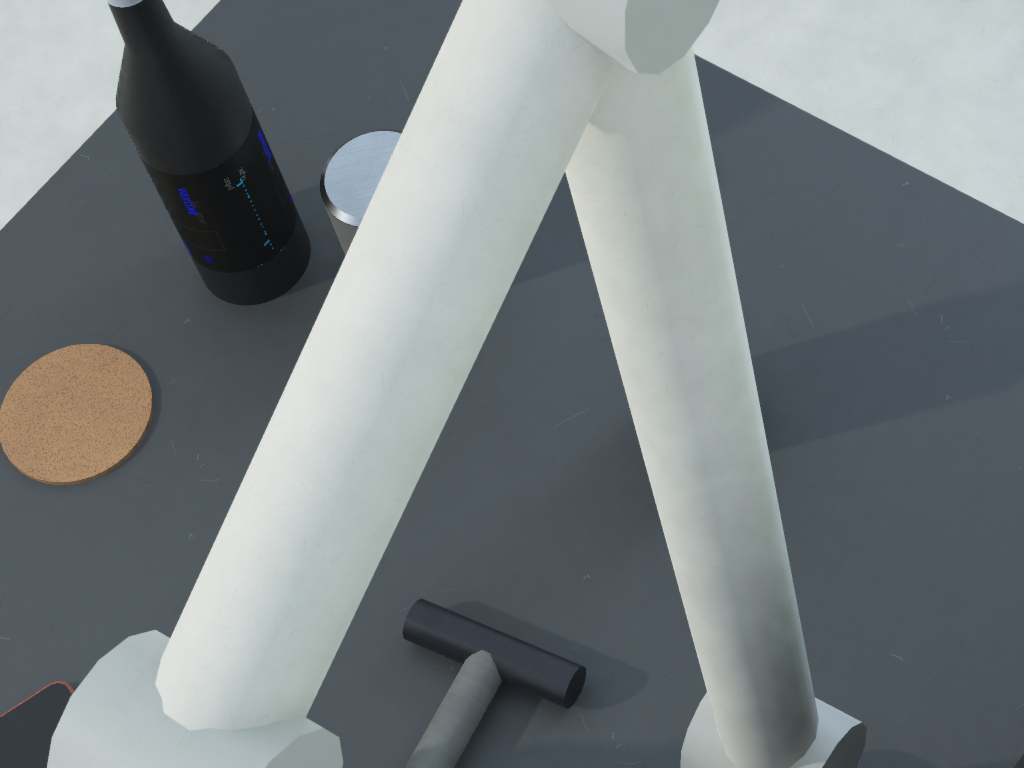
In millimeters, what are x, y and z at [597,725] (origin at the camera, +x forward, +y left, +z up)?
(1519, -50, -199)

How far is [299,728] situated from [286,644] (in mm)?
31

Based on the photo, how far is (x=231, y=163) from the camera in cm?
159.3

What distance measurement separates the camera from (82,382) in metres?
1.70

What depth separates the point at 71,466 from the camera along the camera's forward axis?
1.67 meters

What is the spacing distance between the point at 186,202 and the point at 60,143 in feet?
4.84

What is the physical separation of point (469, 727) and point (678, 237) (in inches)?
25.98

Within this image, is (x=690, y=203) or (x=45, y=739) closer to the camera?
(x=690, y=203)

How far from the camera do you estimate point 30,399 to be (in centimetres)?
170.2

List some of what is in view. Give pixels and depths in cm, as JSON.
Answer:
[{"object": "coaster", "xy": [76, 414], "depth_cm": 169.0}]

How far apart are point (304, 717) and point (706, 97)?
3.122 feet

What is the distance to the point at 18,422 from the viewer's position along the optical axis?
1.70 meters

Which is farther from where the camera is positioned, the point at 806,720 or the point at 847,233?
the point at 847,233

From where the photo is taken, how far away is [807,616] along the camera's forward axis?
60.25 inches

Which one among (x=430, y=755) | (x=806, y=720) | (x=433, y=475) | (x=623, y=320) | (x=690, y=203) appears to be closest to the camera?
(x=690, y=203)

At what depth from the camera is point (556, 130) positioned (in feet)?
2.62

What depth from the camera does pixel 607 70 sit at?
31.69 inches

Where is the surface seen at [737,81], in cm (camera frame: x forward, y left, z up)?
(173.8, -15.1, 20.2)
